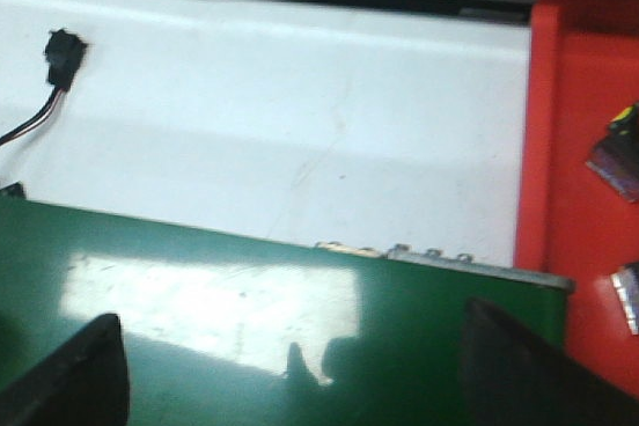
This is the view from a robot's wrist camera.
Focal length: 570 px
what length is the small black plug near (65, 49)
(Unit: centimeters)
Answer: 3.5 cm
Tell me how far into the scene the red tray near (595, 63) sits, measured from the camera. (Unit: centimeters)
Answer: 33.8 cm
